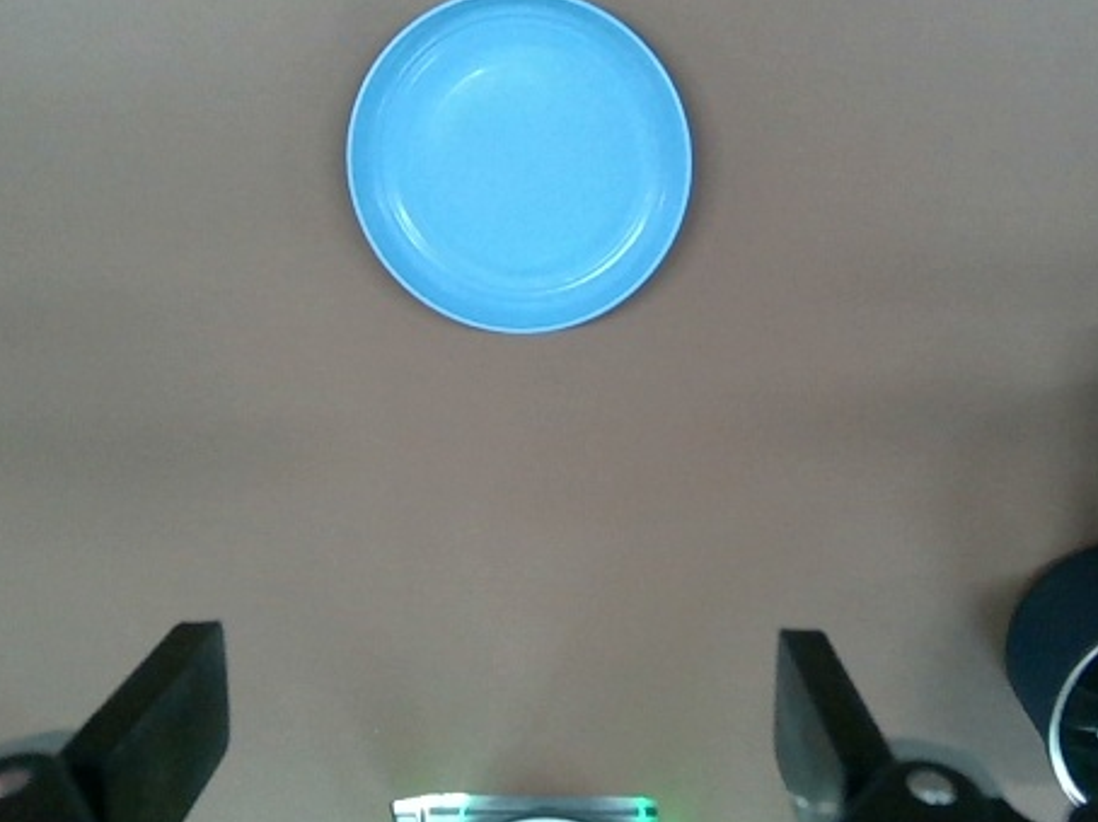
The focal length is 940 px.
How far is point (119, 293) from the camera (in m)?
0.593
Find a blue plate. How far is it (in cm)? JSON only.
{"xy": [521, 131], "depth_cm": 54.9}
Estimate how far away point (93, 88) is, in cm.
55.9
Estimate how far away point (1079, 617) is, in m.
0.567
